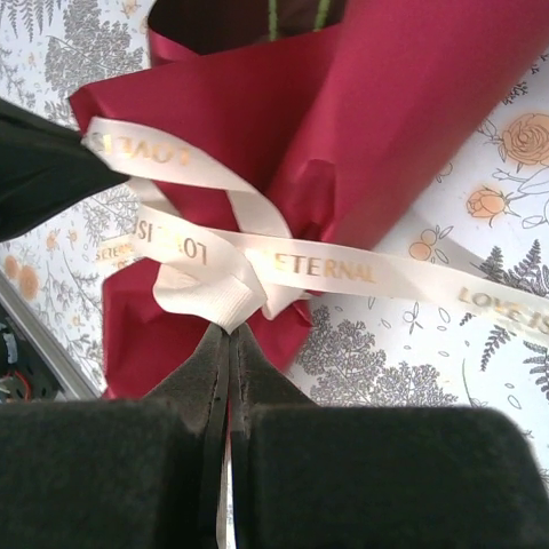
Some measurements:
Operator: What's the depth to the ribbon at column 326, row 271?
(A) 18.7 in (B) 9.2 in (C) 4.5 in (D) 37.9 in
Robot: (B) 9.2 in
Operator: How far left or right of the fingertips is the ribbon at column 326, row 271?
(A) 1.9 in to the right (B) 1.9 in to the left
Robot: (A) 1.9 in to the right
